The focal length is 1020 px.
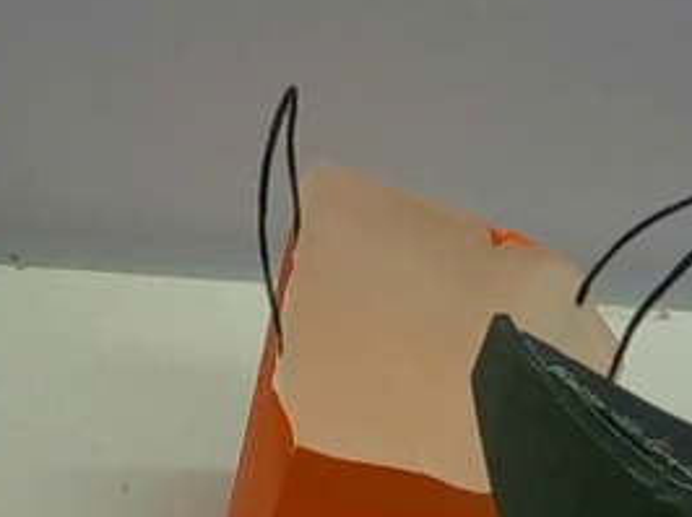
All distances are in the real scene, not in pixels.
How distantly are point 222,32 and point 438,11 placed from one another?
16.4 centimetres

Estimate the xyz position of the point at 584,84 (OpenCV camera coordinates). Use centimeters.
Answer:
(18.6, -13.8, 82.5)

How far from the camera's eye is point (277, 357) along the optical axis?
427mm

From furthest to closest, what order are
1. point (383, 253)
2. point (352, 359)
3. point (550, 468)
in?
point (383, 253) → point (352, 359) → point (550, 468)

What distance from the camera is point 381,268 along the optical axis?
0.503m

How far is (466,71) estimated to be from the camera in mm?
807

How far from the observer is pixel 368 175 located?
863mm

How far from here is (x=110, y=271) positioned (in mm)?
869

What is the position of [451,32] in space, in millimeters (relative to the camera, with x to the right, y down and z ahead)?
(79, -173, 786)

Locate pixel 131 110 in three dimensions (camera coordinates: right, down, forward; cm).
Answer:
(-17.4, -12.0, 80.5)

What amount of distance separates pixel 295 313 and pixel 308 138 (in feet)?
1.315

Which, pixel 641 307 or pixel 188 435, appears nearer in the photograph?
pixel 188 435

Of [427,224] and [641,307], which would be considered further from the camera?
[641,307]

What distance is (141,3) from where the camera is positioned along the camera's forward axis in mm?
747

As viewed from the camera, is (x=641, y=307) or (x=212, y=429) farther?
(x=641, y=307)

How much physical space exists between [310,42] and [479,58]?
0.132 metres

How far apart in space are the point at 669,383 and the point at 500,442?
756 millimetres

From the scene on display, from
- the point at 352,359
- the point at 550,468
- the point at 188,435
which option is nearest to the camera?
the point at 550,468

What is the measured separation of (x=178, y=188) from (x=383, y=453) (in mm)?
501

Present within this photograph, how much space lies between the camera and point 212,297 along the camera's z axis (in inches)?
33.69

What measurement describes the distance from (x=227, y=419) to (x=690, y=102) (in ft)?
1.464

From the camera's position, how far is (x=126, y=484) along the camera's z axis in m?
0.698

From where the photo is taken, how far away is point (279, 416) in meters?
0.409
